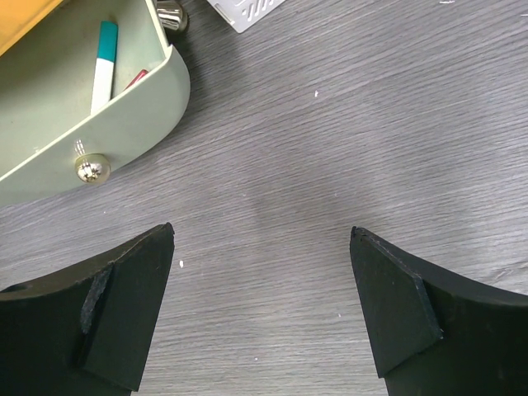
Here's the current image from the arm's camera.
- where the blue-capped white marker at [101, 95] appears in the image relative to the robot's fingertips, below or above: above
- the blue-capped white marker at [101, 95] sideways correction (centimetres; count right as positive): -13.0
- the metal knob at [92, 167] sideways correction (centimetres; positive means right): -11.7
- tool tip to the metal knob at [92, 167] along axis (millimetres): 76
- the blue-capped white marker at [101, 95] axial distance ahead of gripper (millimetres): 148
